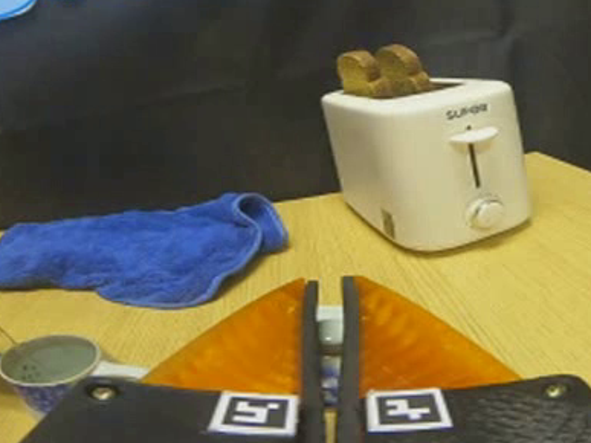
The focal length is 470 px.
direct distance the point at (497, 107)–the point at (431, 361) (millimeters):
272
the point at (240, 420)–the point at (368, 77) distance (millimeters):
355
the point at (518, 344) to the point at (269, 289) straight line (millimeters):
190
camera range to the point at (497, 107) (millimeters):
307
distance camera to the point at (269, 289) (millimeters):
351
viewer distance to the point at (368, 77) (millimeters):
372
